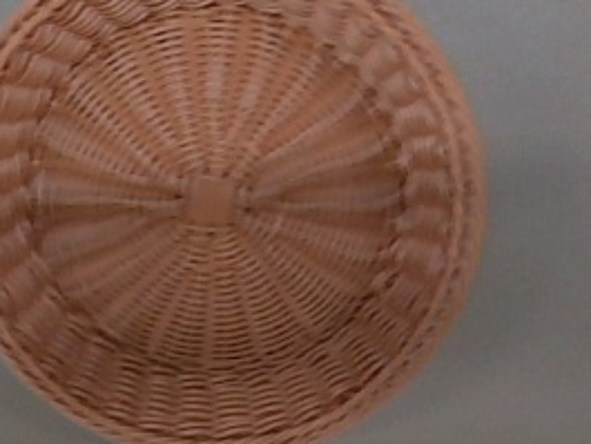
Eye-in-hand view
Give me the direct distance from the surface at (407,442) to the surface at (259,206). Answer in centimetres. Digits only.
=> 18.5
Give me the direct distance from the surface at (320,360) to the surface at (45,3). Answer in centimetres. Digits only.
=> 25.4
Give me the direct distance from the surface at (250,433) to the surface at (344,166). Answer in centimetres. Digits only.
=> 16.6
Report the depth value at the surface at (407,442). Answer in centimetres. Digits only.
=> 55.9
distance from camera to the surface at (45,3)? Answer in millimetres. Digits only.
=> 440
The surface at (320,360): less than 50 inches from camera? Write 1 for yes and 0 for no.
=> 1
